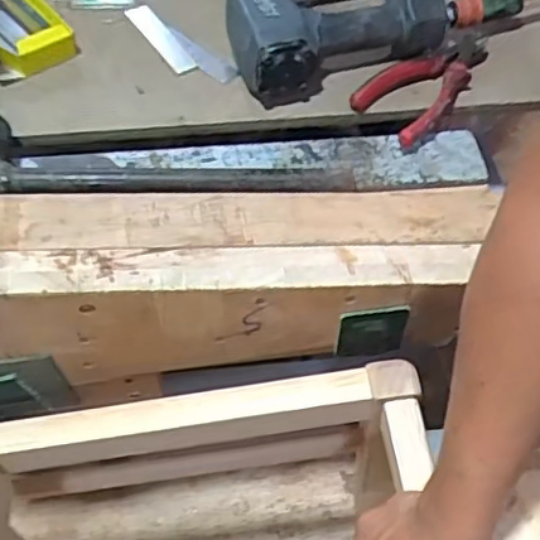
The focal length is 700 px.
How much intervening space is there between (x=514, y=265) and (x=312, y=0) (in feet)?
1.530

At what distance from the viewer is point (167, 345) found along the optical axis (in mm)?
586

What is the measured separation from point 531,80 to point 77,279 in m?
0.466

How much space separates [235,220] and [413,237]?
14.7 cm

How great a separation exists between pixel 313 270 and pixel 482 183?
0.634 feet

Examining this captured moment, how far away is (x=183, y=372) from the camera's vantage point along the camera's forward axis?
63.4 centimetres

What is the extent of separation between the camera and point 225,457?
65.2cm

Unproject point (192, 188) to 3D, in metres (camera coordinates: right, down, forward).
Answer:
(-0.063, -0.065, 0.576)

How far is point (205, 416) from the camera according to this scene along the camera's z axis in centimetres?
54.6

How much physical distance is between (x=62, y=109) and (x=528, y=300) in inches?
17.54

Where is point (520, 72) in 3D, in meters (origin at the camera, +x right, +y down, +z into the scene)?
(0.241, -0.189, 0.704)

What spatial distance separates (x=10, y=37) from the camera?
2.182ft

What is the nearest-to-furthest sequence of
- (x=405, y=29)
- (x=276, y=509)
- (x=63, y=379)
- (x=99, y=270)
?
(x=99, y=270)
(x=63, y=379)
(x=405, y=29)
(x=276, y=509)

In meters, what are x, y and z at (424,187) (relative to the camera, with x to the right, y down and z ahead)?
(0.134, -0.071, 0.623)

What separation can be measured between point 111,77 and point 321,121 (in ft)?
0.666

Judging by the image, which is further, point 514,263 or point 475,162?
point 475,162

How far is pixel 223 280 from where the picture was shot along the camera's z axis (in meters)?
0.527

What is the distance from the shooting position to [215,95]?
659mm

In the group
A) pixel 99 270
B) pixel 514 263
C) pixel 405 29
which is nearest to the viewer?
pixel 514 263

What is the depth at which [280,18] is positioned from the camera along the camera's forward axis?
0.620 m

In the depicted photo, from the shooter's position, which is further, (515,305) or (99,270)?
(99,270)

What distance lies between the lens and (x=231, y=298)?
21.15 inches

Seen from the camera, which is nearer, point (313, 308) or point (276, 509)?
point (313, 308)
